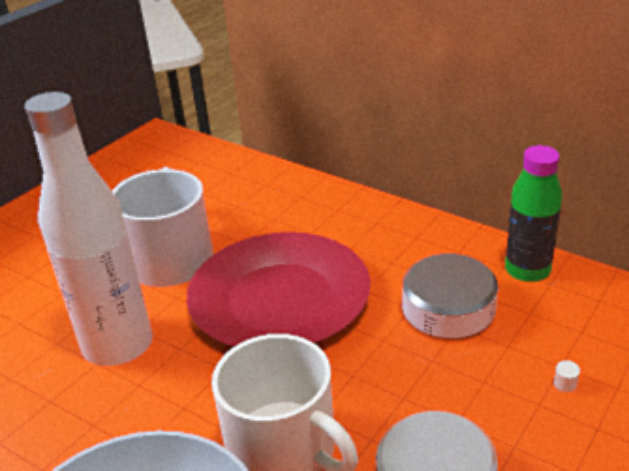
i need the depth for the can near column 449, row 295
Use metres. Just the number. 0.687
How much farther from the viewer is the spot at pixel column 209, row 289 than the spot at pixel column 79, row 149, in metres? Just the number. 0.149
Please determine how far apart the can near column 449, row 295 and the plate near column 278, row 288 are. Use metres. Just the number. 0.166
